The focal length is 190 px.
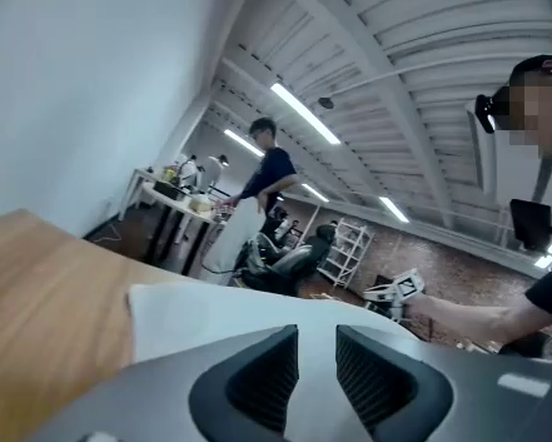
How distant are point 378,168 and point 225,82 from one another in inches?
147.80

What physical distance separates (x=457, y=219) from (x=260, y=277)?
4.45 meters

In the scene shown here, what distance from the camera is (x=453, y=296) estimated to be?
2.83m

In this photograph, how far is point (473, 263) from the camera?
8.939 feet

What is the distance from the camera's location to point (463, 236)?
9.560ft

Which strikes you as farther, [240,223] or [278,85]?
[278,85]

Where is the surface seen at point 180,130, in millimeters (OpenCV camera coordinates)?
(-1902, -1758, 3499)

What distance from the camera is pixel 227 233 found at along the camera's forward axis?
1.54 metres

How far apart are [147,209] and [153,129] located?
1.82 meters

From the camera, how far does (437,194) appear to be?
8.272ft

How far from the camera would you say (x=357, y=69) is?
5.884 ft

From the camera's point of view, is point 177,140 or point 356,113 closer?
point 356,113

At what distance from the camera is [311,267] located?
1606 millimetres

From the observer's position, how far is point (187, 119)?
11.444 feet

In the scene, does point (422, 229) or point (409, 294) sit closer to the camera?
point (409, 294)

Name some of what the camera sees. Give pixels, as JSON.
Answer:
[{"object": "white beamed ceiling", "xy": [418, 19]}]

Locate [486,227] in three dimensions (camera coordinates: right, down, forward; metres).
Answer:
(4.285, 0.033, 2.431)

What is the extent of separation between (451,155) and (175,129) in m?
4.75
